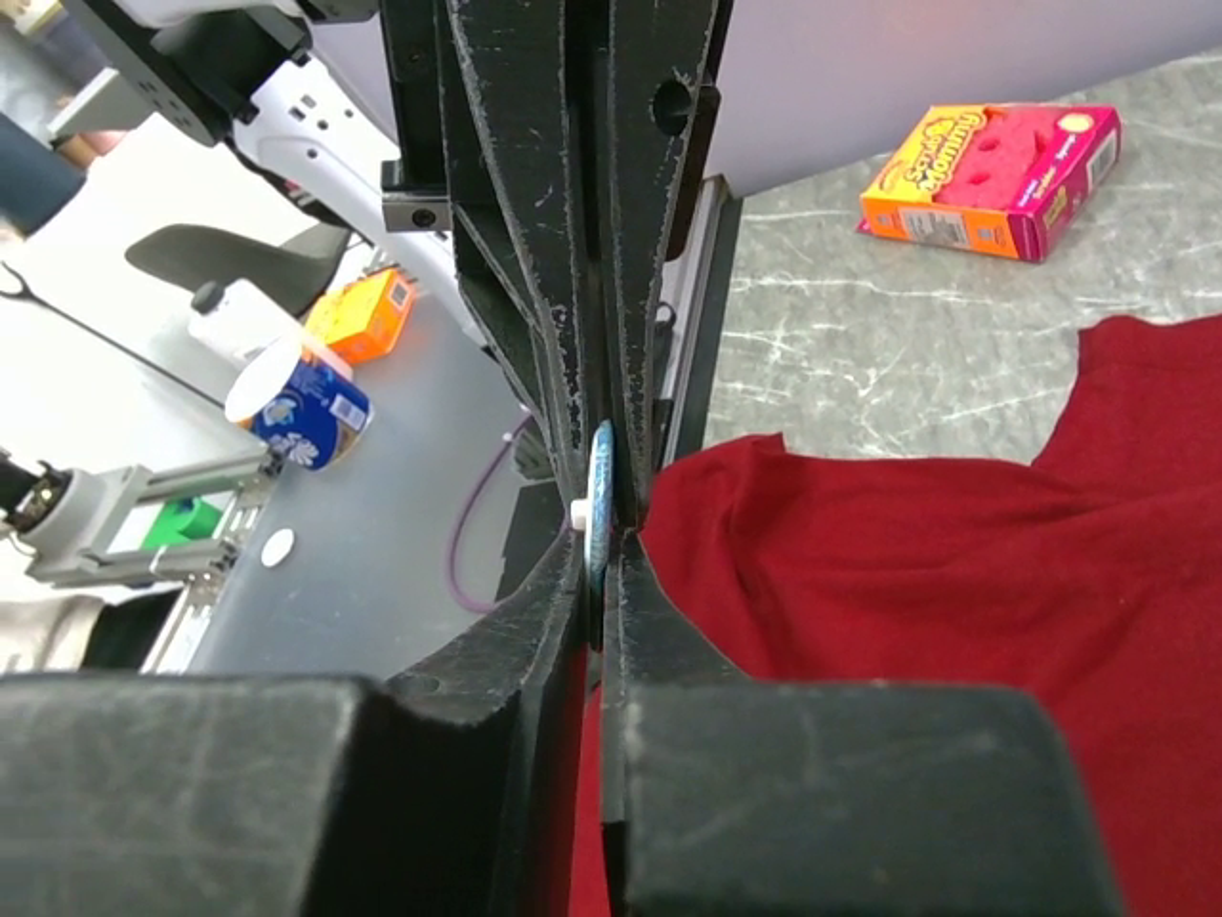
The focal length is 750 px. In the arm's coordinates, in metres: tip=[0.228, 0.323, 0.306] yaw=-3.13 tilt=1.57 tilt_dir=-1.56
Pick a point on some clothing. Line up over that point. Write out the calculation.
Clothing: pixel (1058, 577)
Spot straight below the gripper: (908, 844)
Gap right in the image ≈ 0.099 m
Gap up in the image ≈ 0.108 m
Image right, in the arm's axes = (cos(yaw), sin(yaw)) = (cos(-3.13), sin(-3.13)) = (-1.000, -0.012)
Image up, in the arm's axes = (-sin(yaw), cos(yaw)) = (0.012, -1.000)
Move = gap right * image right + gap up * image up = 0.099 * (-1.000, -0.012) + 0.108 * (0.012, -1.000) = (-0.098, -0.109) m
New position = tip + move = (0.228, 0.323) + (-0.098, -0.109) = (0.130, 0.214) m
Length of the move = sqrt((-0.098)^2 + (-0.109)^2) = 0.147 m
Already lined up (within 0.02 m)? 0.147 >= 0.02, so no
